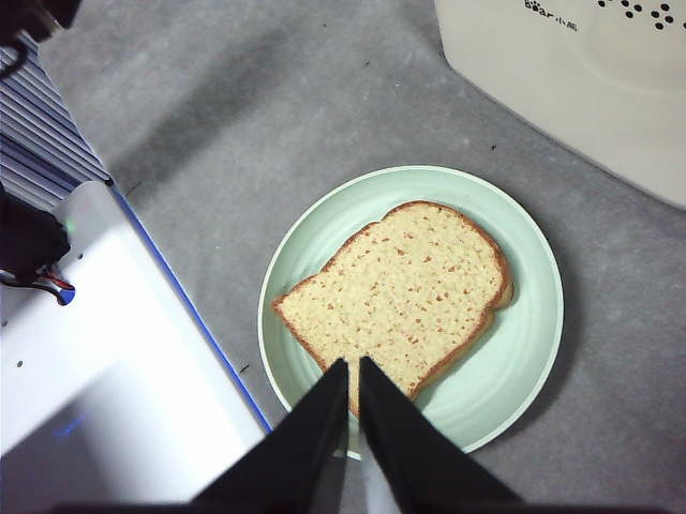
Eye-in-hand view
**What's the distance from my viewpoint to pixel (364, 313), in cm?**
32.4

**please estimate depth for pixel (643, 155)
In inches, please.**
10.8

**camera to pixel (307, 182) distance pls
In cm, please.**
40.6

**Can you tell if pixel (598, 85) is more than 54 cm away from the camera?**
no

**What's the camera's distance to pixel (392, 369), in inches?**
12.0

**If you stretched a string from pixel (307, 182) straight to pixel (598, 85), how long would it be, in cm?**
22.6

